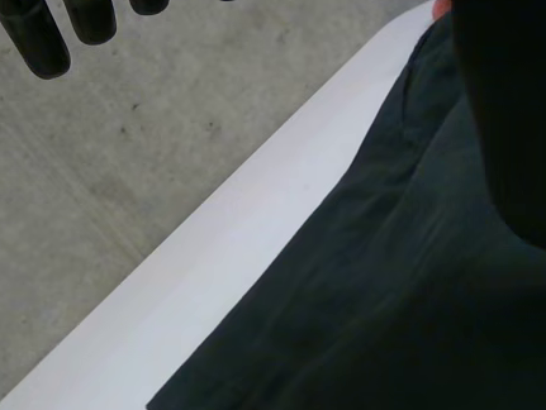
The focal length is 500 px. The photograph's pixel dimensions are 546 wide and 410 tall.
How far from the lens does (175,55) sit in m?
0.714

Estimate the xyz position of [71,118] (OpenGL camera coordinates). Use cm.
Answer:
(-26.4, 11.4, -63.3)

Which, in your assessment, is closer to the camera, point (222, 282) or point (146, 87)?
point (222, 282)

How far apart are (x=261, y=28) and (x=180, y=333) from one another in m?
0.548

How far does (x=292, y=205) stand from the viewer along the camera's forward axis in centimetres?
49.1

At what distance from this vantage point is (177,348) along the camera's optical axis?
40.0 cm

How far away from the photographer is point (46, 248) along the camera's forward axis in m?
0.613

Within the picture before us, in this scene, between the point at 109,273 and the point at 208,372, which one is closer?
the point at 208,372

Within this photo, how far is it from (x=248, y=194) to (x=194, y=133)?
0.553 ft

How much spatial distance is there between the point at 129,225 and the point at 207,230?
13.6 cm

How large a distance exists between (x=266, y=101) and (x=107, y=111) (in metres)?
0.258

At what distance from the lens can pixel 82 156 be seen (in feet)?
2.100

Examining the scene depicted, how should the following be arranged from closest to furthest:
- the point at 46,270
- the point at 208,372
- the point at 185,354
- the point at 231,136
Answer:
the point at 208,372 < the point at 185,354 < the point at 46,270 < the point at 231,136

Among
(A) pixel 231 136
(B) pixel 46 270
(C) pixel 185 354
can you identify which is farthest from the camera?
(A) pixel 231 136

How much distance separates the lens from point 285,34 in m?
0.819

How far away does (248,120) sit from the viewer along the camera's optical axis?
2.549ft

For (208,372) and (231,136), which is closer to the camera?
(208,372)

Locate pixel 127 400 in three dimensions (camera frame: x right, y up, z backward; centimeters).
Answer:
(-11.3, -15.2, -38.3)

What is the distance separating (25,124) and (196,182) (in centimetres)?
24.4

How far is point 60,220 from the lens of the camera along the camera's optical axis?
62.3 centimetres

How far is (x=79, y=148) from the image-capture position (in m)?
0.637

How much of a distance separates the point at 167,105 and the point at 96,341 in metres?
0.341

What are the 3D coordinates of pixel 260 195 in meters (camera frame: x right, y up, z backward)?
(-0.015, 0.011, -0.580)
